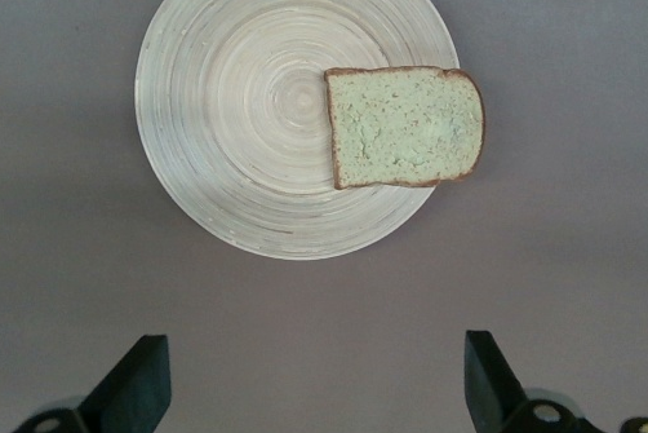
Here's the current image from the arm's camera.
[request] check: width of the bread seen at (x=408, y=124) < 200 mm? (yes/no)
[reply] yes
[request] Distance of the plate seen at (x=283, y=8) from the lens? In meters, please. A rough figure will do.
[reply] That's 0.46 m.
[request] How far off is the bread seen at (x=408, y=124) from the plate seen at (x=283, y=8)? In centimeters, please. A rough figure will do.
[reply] Straight line: 16 cm.
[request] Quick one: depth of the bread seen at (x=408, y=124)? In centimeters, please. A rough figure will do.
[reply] It's 46 cm away.
